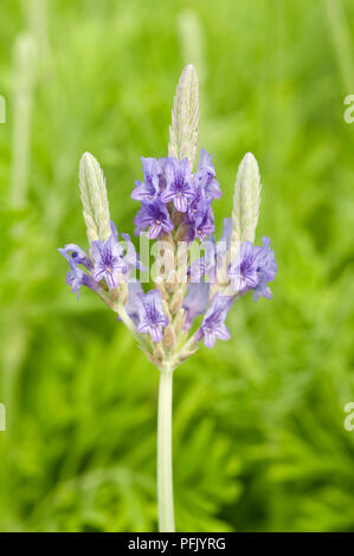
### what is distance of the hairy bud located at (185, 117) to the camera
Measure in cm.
19

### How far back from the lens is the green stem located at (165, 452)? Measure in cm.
20

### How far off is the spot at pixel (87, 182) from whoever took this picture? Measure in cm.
19

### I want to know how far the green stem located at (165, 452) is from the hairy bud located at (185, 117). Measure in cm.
6

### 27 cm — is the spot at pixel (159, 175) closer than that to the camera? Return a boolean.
true

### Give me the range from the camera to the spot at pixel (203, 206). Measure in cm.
19

